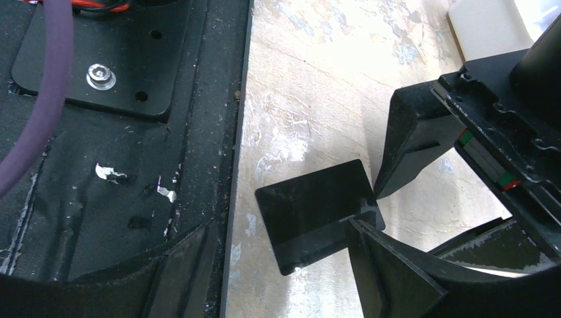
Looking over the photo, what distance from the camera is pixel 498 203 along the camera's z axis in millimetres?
260

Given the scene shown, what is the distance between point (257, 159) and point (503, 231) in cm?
13.0

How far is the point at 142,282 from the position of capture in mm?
72

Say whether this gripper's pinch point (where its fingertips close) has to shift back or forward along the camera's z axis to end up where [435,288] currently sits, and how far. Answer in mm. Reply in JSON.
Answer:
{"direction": "back", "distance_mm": 85}

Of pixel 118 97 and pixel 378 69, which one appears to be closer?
pixel 118 97

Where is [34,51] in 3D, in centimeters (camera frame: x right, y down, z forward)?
(-12.4, -5.5, 14.0)

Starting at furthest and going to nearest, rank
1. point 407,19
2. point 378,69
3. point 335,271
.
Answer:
1. point 407,19
2. point 378,69
3. point 335,271

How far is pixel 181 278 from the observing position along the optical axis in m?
0.098

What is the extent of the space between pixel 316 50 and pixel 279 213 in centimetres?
13.2

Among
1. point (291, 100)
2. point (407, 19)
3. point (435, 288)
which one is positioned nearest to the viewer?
point (435, 288)

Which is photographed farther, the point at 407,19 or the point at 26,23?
the point at 407,19

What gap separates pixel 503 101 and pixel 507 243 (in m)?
0.060

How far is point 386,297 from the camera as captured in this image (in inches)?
3.73

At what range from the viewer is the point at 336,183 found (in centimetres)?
19.9

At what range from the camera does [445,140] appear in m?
0.176

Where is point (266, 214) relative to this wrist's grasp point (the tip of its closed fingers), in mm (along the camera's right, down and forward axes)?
(-10, 5, 27)

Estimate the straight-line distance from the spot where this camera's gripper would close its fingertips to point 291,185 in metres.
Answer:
0.040

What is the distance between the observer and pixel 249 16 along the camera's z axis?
209 millimetres

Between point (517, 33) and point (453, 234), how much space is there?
182 millimetres

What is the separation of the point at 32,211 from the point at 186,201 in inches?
2.75

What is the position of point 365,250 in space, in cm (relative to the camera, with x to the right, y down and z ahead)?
(3.3, 3.6, 11.9)

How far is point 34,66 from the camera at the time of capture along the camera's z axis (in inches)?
5.44

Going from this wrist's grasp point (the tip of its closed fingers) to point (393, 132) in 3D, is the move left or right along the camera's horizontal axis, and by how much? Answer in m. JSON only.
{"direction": "right", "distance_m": 0.065}

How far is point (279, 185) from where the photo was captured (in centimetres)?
18.3

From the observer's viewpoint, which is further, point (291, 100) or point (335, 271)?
point (291, 100)

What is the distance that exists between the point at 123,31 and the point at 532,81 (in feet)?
0.661

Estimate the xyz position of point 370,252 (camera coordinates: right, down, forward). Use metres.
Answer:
(0.033, 0.035, 0.113)
